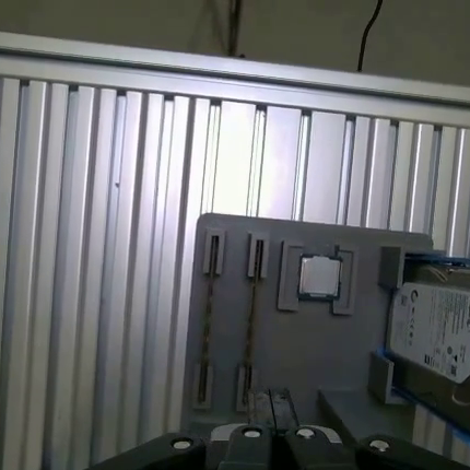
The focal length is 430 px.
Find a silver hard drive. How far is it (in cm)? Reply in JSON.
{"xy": [450, 340], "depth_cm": 28.0}
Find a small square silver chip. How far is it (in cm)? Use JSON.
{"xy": [319, 278], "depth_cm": 35.7}
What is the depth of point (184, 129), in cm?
36.5
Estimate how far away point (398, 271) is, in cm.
33.6
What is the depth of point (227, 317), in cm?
36.4
